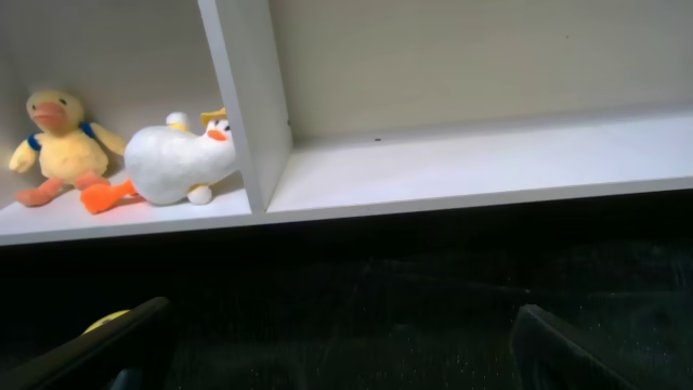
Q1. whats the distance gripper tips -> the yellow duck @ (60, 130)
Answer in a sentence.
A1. The separation between the fingertips and the yellow duck @ (60, 130) measures 450 mm.

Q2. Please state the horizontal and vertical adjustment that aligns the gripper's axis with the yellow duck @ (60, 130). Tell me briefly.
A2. It's 327 mm left and 47 mm down.

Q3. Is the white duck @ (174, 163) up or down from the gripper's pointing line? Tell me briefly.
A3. It's down in the gripper's frame.

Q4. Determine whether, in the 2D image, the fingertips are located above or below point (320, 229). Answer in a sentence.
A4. In the 2D image, the fingertips are below point (320, 229).

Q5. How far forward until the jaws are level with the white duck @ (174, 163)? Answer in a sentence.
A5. The approach-axis offset between the TCP and the white duck @ (174, 163) is 219 mm.

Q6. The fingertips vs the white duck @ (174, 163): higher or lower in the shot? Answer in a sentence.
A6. In the shot, the fingertips appear lower than the white duck @ (174, 163).

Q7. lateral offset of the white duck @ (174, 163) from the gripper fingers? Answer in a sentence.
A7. The TCP must translate sideways to align with the white duck @ (174, 163), by 157 mm left.

